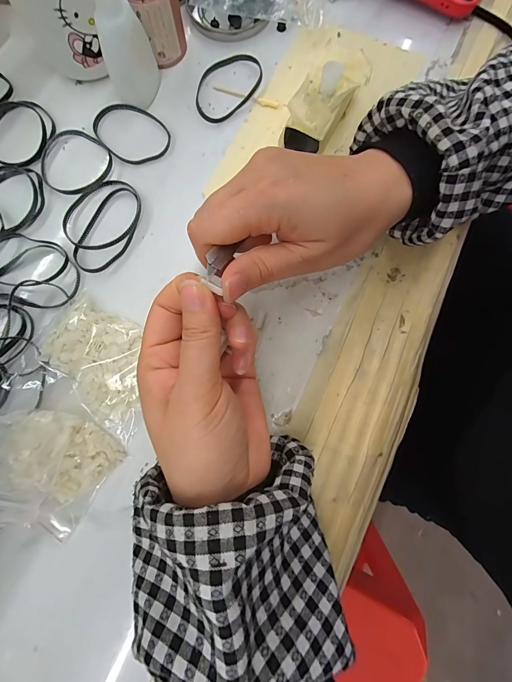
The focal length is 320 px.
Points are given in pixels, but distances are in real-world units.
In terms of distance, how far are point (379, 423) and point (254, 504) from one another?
0.118 meters

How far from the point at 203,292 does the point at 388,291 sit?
0.153 meters

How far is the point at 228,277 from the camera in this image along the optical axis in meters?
0.151

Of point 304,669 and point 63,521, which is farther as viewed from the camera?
point 63,521

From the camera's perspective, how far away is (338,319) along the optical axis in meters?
0.236

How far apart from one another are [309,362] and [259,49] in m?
0.272

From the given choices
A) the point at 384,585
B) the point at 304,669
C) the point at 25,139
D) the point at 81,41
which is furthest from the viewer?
the point at 384,585

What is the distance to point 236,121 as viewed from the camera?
9.82 inches

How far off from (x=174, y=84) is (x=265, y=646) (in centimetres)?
37.7

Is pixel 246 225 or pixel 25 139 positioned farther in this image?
pixel 25 139

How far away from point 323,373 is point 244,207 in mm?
131

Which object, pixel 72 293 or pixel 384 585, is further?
pixel 384 585

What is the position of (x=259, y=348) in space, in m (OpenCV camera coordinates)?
(0.002, 0.004, 0.234)

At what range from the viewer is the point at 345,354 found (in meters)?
0.229

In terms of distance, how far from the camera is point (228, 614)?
0.439 feet

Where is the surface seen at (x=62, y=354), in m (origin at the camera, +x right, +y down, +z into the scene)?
(-0.138, 0.009, 0.220)

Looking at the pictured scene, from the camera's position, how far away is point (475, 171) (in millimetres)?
158

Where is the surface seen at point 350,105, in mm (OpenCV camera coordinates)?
(80, -200, 252)

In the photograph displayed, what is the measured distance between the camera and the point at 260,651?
5.87 inches

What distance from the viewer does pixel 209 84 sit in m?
0.251

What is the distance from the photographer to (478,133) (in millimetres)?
154

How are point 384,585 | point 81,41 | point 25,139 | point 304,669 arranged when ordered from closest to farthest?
point 304,669 → point 81,41 → point 25,139 → point 384,585
